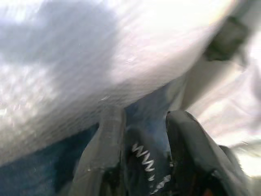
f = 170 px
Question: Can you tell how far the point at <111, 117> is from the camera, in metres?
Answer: 0.078

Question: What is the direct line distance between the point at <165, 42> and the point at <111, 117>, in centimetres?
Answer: 12.4

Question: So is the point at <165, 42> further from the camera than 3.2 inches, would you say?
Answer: Yes

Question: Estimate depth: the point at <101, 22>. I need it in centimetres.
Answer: 11.2

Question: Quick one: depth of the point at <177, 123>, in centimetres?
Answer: 7.7

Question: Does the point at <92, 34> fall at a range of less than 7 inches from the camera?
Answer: Yes

